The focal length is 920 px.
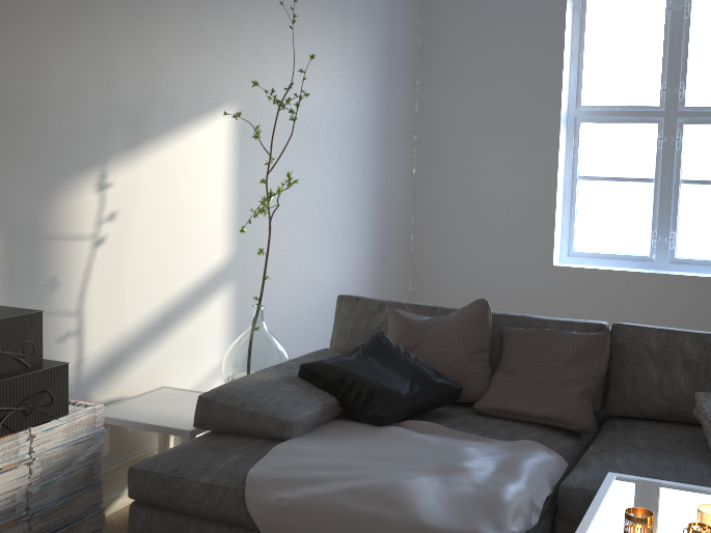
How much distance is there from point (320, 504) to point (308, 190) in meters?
2.49

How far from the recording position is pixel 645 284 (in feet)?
17.6

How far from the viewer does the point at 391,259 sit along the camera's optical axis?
5.68 metres

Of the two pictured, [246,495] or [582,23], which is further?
[582,23]

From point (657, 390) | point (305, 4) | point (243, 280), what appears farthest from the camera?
point (305, 4)

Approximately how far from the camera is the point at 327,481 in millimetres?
2422

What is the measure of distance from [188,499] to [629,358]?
161 centimetres

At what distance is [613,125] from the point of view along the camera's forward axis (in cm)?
561

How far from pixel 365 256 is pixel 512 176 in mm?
1085

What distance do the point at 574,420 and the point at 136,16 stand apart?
2.07 metres

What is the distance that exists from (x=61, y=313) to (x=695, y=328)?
12.1 ft

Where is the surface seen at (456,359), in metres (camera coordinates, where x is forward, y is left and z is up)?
(3.26, -0.36, -0.33)

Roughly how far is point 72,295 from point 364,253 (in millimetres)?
2412

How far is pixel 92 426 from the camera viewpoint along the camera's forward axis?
9.35ft

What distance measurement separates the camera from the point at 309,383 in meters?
3.05

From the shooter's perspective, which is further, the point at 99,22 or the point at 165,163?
the point at 165,163

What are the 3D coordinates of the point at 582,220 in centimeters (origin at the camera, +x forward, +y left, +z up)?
(574, -143, 29)

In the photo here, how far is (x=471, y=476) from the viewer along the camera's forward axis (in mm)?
2472

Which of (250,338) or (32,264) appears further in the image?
(250,338)

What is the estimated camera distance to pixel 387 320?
141 inches

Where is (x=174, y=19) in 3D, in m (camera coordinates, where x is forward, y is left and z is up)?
(3.50, 0.68, 0.94)

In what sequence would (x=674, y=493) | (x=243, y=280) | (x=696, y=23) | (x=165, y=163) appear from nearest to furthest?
(x=674, y=493), (x=165, y=163), (x=243, y=280), (x=696, y=23)

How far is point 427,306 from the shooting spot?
3552 mm
